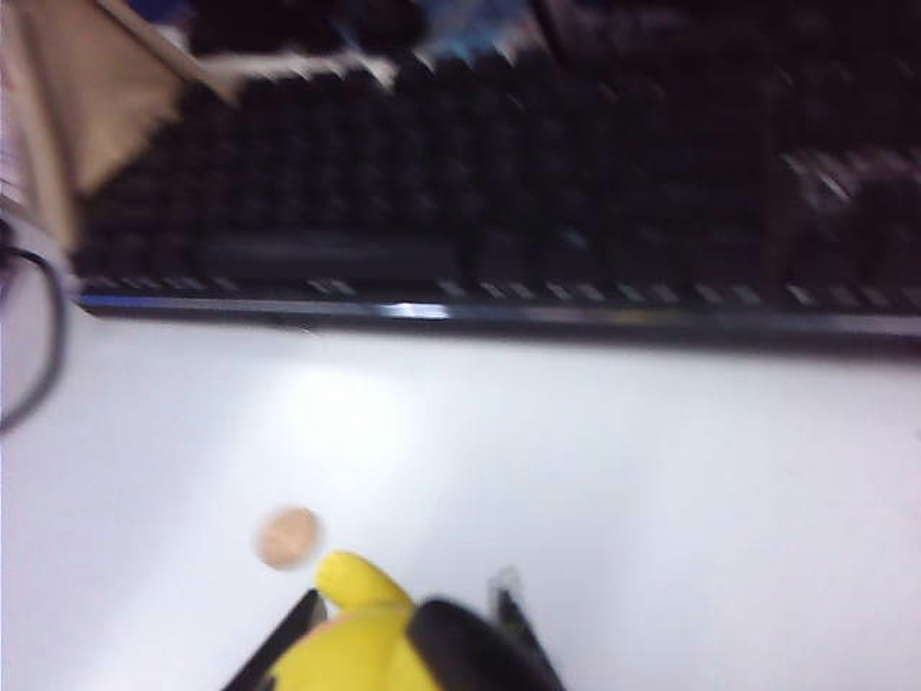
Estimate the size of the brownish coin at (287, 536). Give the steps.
True size ≈ 1.9 cm
Opposite edges: (287, 508), (287, 566)
Size in pixels = 566 − 508 = 58 px
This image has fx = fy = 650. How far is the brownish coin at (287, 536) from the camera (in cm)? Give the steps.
Distance from the camera = focal length × true size ÷ size in pixels = 650 × 1.9 ÷ 58 = 21.3 cm
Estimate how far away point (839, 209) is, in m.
0.202
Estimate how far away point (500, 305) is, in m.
0.226
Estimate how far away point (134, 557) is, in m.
0.219
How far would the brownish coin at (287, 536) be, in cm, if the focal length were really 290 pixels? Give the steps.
Distance from the camera = focal length × true size ÷ size in pixels = 290 × 1.9 ÷ 58 = 9.5 cm
